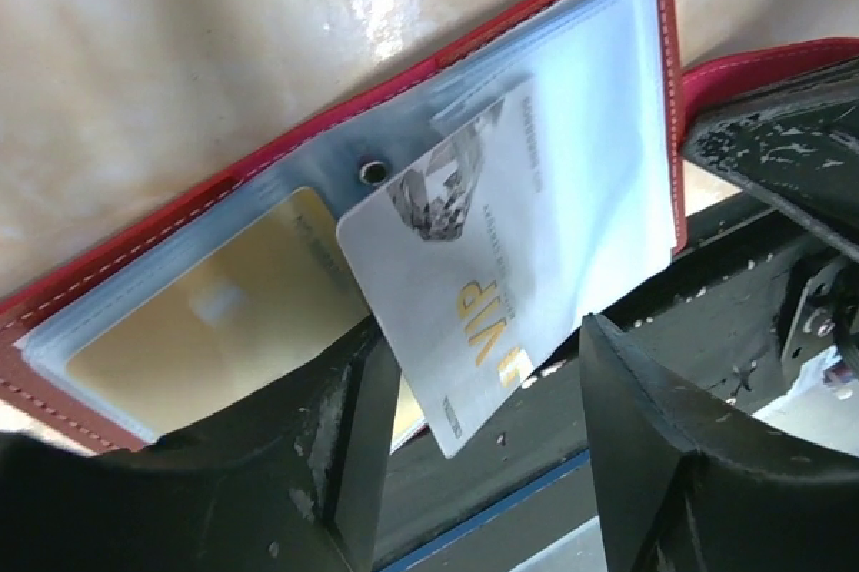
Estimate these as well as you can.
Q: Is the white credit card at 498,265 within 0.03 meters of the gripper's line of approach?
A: yes
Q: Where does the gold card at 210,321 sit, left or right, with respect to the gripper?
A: Left, as far as I can tell.
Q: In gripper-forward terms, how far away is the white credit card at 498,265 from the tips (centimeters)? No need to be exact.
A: 1 centimeter forward.
